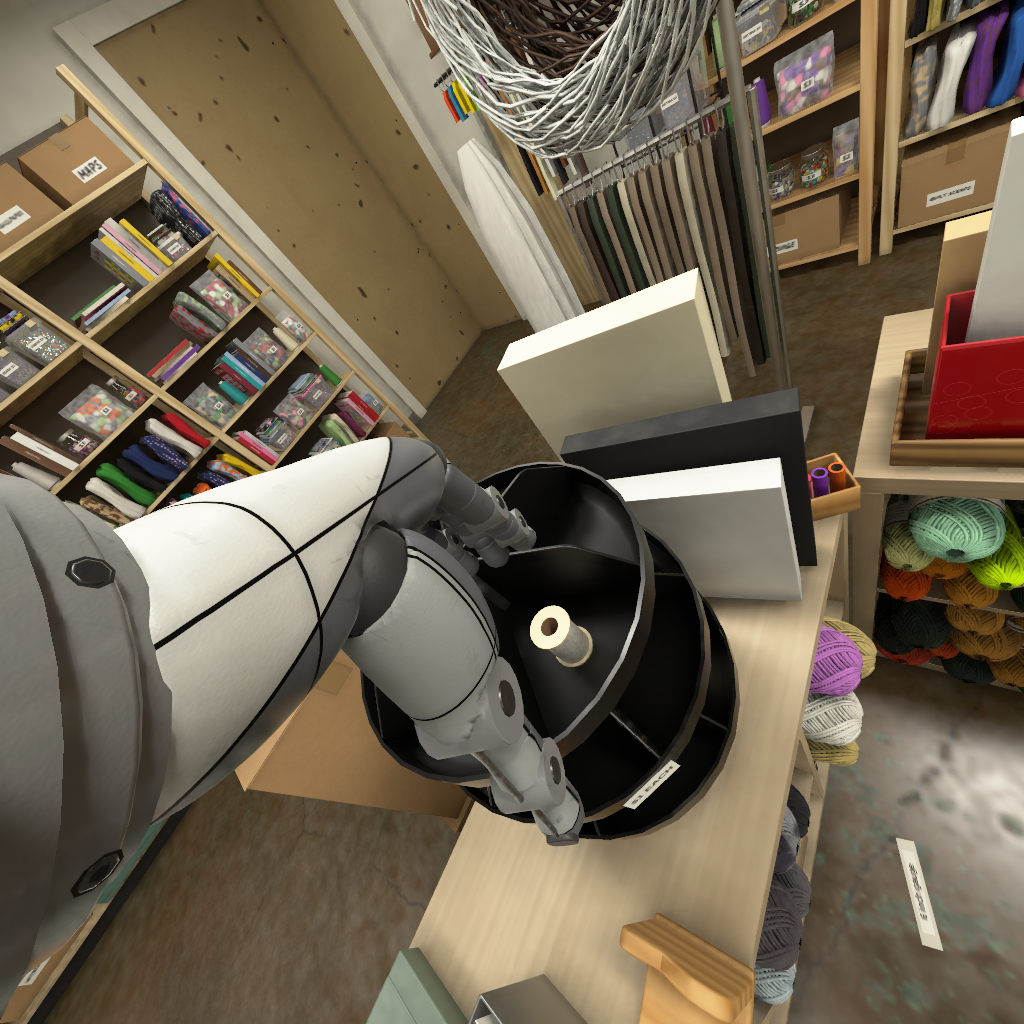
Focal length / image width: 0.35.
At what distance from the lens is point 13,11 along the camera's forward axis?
1932 millimetres

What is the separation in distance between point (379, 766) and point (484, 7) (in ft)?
4.441

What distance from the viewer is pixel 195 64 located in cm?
238.6

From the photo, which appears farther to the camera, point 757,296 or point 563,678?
point 757,296

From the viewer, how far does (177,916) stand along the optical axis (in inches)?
73.96

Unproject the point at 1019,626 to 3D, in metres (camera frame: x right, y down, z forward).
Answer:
(0.965, 0.218, 0.772)

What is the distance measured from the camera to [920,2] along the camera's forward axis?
4.292 feet

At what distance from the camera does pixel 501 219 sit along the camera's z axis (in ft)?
7.274

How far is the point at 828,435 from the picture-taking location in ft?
4.985

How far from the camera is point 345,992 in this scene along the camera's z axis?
1.316m

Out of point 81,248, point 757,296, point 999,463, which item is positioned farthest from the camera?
point 81,248

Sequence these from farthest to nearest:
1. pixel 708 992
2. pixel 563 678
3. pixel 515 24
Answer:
pixel 515 24, pixel 708 992, pixel 563 678

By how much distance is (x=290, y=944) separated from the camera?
1509 millimetres

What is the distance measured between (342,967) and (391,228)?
14.275ft

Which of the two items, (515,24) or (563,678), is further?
(515,24)

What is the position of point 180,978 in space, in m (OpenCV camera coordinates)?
(-1.370, 1.927, 1.679)

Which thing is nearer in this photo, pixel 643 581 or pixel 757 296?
pixel 643 581

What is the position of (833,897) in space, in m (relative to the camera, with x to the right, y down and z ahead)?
(0.711, 0.852, 0.899)

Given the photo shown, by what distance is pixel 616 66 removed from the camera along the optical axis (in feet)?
1.931

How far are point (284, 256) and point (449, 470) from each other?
11.564 feet

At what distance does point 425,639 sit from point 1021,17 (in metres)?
2.518

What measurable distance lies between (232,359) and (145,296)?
17.55 inches

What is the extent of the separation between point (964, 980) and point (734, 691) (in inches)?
39.60
